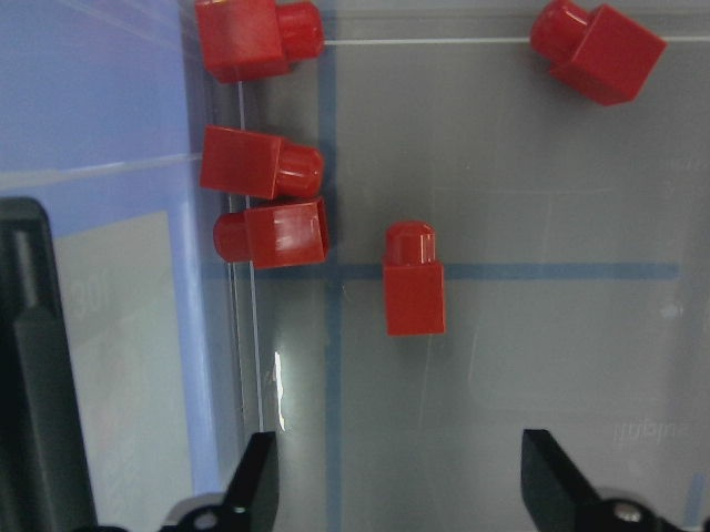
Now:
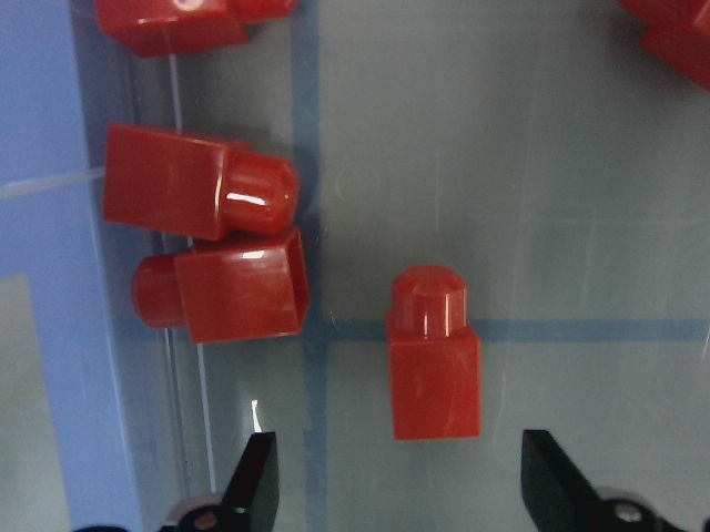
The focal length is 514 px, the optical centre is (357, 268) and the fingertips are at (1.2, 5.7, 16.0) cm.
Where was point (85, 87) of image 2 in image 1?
[188, 102]
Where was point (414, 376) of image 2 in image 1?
[400, 291]
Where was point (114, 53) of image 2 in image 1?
[203, 82]
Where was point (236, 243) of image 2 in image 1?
[284, 202]
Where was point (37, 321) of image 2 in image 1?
[167, 244]
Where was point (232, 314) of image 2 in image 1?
[280, 247]
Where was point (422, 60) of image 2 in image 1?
[404, 84]
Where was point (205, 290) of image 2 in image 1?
[263, 232]
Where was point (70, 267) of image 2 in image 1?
[182, 215]
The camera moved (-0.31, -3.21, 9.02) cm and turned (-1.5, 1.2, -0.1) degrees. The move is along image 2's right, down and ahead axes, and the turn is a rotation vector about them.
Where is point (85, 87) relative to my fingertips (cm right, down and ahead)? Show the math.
Same point in image 1: (188, 102)
Lens distortion: small
Corrected for the turn = (188, 102) rotated by (1.5, -1.2, 0.1) degrees = (175, 85)
Shift in x = 175 − 85 = 90 px
Pixels from centre = 175 − 357 = -182 px
Depth = (focal length × move right − pixels from centre × move ahead) / shift = (514 × (-0.31) − (-182) × 9.02) / 90 = (-159.34 − (-1641.64)) / 90 = 1482.3 / 90 = 16.5 cm
Right of the camera = (x − centre x) × depth / focal length = (85 − 357) × 16.5 / 514 = -8.7 cm
Down from the camera = (y − centre y) × depth / focal length = (87 − 268) × 16.5 / 514 = -5.8 cm
From the fingertips = (right, down, depth) − fingertips = (-8.7, -5.8, 16.5) − (1.2, 5.7, 16.0) = (-9.9, -11.5, 0.5) cm
Between the fingers? no
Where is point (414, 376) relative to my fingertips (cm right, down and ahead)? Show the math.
Same point in image 1: (400, 291)
Lens distortion: small
Corrected for the turn = (400, 291) rotated by (1.5, -1.2, 0.1) degrees = (389, 278)
Shift in y = 278 − 376 = -98 px
Pixels from centre = 278 − 268 = 10 px
Depth = (focal length × move down − pixels from centre × move ahead) / shift = (514 × (-3.21) − 10 × 9.02) / (-98) = (-1649.94 − 90.2) / (-98) = -1740.14 / (-98) = 17.8 cm
Right of the camera = (x − centre x) × depth / focal length = (414 − 357) × 17.8 / 514 = 2.0 cm
Down from the camera = (y − centre y) × depth / focal length = (376 − 268) × 17.8 / 514 = 3.7 cm
From the fingertips = (right, down, depth) − fingertips = (2.0, 3.7, 17.8) − (1.2, 5.7, 16.0) = (0.8, -2.0, 1.8) cm
Between the fingers? no
